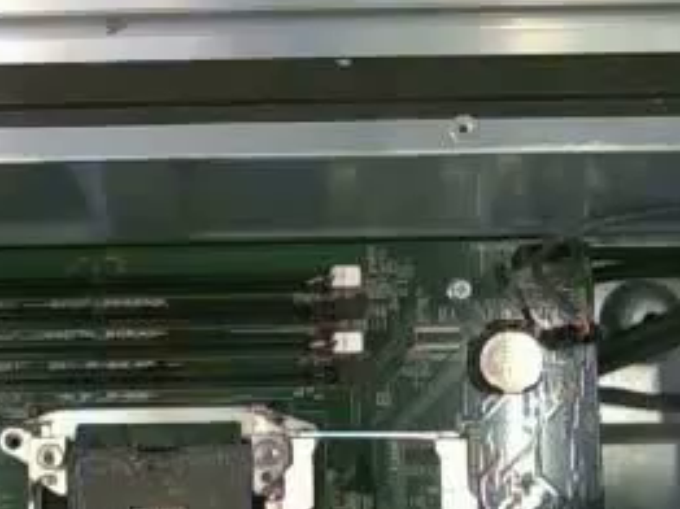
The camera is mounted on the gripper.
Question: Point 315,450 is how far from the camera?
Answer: 33.4cm

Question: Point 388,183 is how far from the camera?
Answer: 27.1cm

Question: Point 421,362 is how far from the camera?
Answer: 34.5cm

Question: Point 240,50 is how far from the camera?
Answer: 36.8cm

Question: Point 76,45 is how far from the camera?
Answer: 35.9cm

